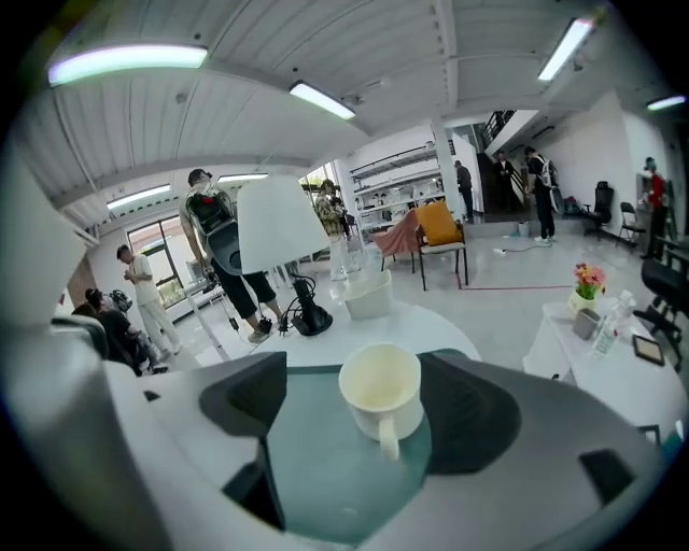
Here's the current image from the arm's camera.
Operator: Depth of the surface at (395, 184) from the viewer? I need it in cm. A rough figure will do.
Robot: 300 cm.
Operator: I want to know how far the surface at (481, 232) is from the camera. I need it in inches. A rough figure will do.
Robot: 104 in.
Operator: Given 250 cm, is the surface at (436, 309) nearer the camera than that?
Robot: Yes.
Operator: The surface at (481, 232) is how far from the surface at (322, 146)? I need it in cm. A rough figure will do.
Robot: 394 cm.
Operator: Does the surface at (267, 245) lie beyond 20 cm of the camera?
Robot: Yes.
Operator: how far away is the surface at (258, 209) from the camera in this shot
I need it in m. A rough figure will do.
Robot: 0.27 m.
